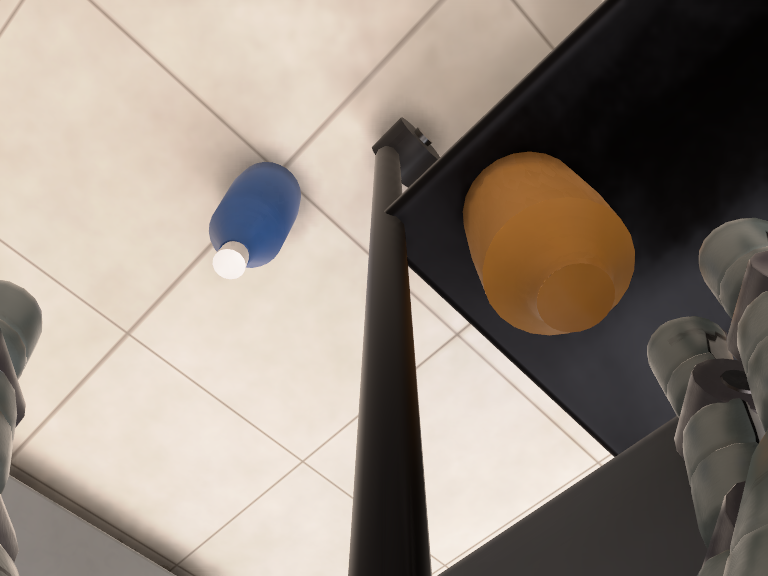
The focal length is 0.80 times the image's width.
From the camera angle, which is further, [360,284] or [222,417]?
[222,417]

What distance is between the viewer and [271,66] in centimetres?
91.0

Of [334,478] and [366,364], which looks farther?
[334,478]

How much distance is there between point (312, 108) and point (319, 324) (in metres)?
0.375

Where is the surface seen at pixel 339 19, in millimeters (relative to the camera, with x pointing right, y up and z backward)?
(-63, 383, -882)

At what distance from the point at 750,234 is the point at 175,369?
1139mm

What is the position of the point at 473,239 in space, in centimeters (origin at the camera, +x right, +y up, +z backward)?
(7.7, 4.2, -53.3)

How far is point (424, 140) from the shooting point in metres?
0.892

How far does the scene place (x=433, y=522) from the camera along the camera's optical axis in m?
1.314

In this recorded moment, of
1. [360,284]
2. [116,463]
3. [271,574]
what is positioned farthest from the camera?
[271,574]

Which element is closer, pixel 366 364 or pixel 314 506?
pixel 366 364

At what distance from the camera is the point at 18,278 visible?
41.88 inches

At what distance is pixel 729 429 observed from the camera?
0.099m

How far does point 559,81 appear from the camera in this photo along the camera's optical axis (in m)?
0.561

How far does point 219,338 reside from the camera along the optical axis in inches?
43.91

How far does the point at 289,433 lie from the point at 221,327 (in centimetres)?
26.1

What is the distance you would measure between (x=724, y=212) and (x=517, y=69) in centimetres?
41.1

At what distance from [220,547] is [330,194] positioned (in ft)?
2.766

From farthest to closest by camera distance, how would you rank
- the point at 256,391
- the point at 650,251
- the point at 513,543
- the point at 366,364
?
the point at 256,391 → the point at 650,251 → the point at 366,364 → the point at 513,543

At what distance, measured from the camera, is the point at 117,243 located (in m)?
1.035

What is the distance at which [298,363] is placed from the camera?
113.8 centimetres

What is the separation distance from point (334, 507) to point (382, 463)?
3.515 feet

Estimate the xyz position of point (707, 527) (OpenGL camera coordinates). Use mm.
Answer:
(48, -35, -91)
